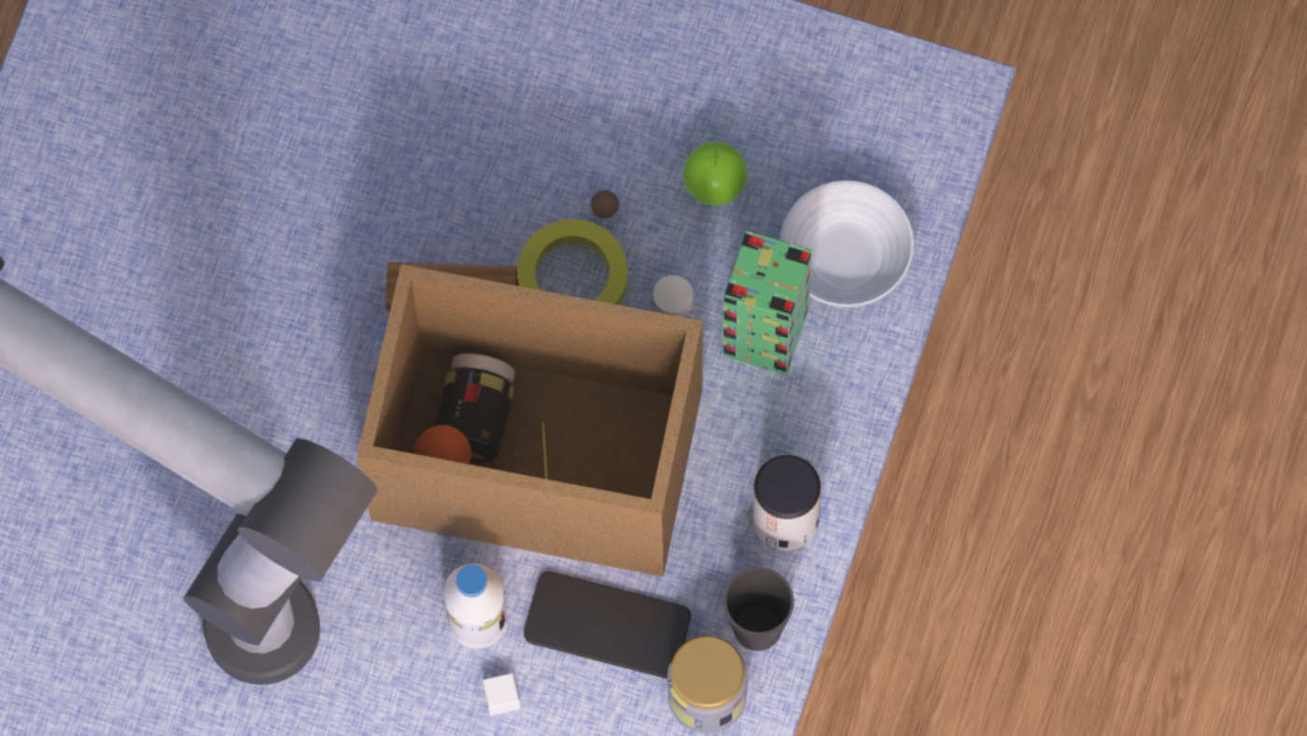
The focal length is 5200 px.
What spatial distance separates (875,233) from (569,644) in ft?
1.75

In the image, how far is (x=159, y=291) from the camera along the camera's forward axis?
5302 mm

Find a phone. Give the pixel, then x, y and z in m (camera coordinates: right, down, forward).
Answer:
[606, 624], at (-0.047, 0.255, 5.180)

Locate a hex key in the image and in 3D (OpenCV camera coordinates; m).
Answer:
(544,450), at (-0.110, 0.083, 5.238)

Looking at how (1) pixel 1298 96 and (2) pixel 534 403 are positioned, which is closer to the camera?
(2) pixel 534 403

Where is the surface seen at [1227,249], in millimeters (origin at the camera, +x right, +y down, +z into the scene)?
(693, -143, 6284)

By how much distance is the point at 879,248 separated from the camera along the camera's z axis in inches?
208.85

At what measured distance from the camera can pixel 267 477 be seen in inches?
180.49

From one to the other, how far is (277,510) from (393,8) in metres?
0.97

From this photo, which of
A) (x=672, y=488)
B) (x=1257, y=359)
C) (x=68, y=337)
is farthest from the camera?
(x=1257, y=359)

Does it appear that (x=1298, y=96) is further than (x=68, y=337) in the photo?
Yes

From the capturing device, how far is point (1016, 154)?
6324 mm

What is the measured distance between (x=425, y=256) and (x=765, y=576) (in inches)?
19.98

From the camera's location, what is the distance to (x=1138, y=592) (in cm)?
615.2

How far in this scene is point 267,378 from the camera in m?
5.27

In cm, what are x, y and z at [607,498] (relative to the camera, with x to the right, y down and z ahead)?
(-4.4, 12.5, 500.0)

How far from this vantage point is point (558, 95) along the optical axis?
17.600ft

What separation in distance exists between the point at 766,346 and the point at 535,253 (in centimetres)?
26.6

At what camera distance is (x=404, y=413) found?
522.9cm
